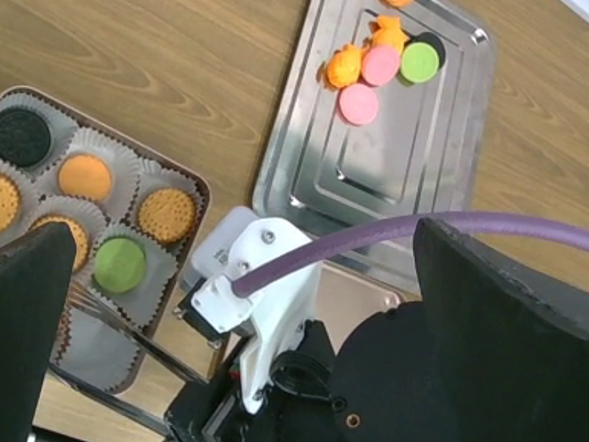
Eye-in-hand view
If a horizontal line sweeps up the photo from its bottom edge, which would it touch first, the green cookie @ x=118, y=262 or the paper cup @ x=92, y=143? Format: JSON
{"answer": "the green cookie"}
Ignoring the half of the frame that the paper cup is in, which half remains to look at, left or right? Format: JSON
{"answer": "right"}
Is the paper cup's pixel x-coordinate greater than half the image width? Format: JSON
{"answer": "no"}
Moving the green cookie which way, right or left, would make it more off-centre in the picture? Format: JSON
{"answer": "left"}
